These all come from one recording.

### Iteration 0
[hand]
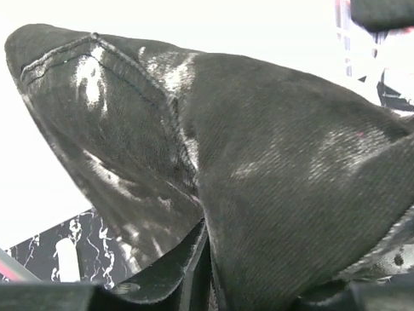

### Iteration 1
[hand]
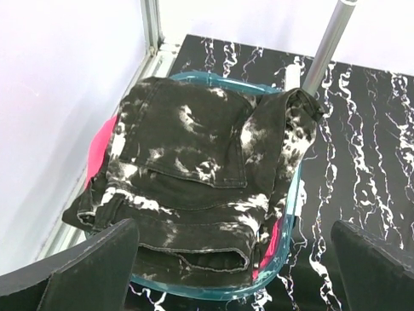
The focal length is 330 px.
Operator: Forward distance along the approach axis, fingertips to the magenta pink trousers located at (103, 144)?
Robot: 24 centimeters
